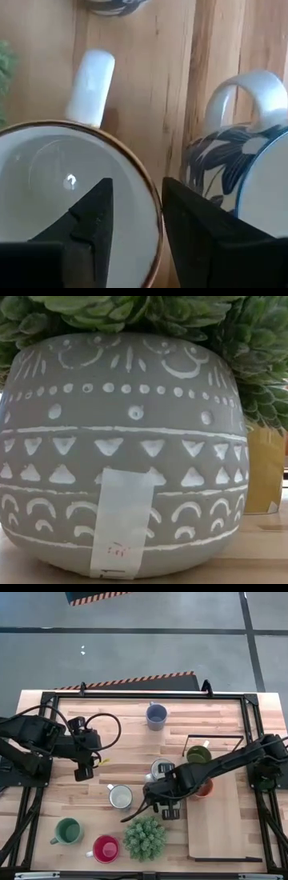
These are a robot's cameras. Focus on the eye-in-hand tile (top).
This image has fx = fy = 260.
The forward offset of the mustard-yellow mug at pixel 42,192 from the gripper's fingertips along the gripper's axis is 2.0 centimetres.
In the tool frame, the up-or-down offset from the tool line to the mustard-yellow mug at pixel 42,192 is 1.4 centimetres down.
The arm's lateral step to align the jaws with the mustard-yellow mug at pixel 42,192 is 4.7 centimetres left.
